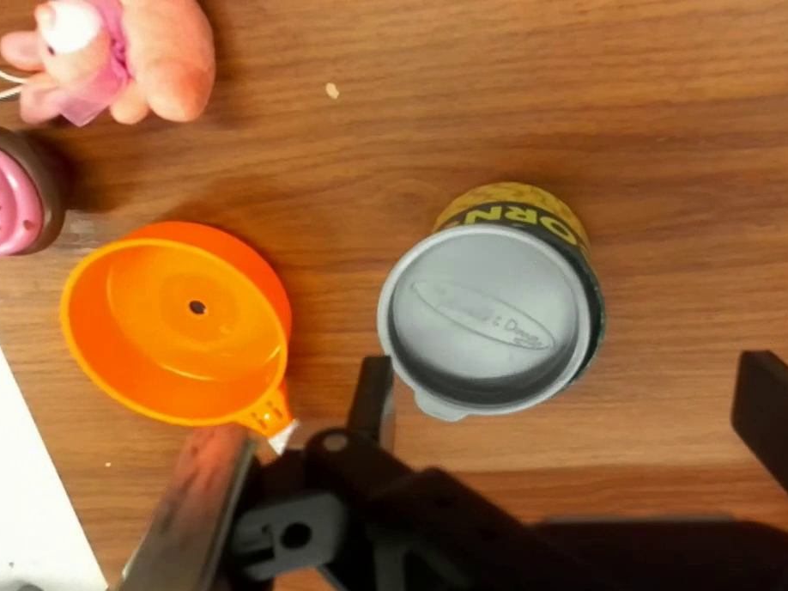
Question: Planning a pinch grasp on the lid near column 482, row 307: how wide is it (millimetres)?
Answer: 64 mm

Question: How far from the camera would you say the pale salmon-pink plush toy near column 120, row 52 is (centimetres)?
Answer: 21.1 cm

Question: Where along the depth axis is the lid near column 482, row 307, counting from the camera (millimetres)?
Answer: 198 mm

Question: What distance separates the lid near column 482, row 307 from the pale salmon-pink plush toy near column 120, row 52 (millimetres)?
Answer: 148 mm

